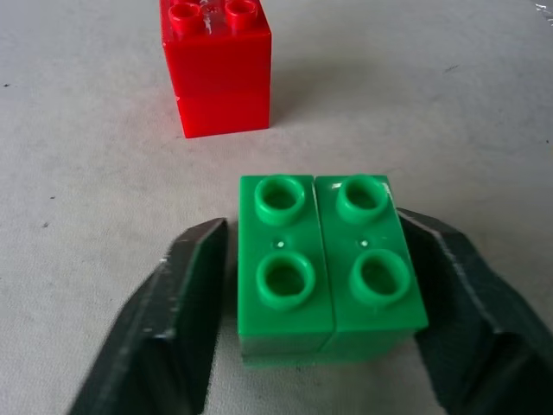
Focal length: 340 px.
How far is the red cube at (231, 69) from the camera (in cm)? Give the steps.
Physical size ~ 3.1 cm
Edges: (168, 69), (270, 69)
Size in the image = 270 - 168 = 102 px
Distance = focal length * physical size / size in the image = 340 * 3.1 / 102 = 10.3 cm
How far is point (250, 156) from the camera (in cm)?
12.1
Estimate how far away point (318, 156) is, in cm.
12.2
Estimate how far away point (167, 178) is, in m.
0.115
